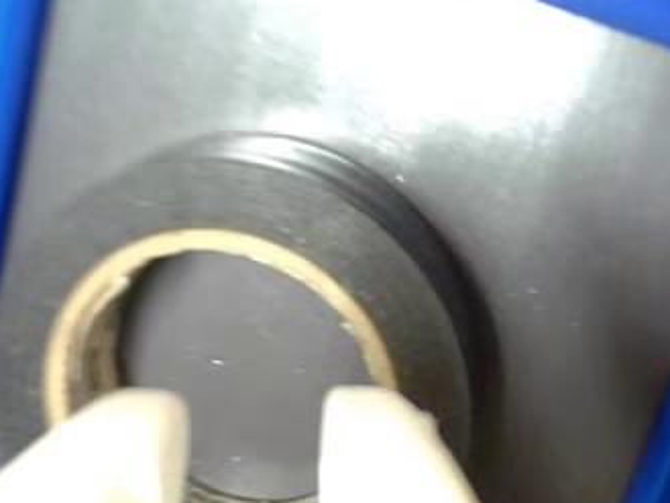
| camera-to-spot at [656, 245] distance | 18.1 cm |
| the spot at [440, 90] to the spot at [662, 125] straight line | 6.7 cm |
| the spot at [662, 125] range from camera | 17.8 cm |
